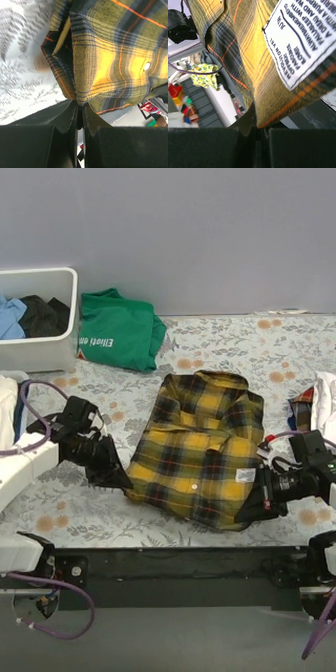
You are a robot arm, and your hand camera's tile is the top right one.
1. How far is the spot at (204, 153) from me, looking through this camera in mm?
31
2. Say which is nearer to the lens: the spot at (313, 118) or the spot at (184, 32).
spot at (313, 118)
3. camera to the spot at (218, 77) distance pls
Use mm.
892
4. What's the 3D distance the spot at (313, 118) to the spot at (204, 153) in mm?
226
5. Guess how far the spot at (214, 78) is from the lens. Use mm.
902
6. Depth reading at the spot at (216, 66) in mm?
871
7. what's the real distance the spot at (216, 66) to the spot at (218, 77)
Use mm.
70
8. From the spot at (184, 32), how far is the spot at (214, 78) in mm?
495
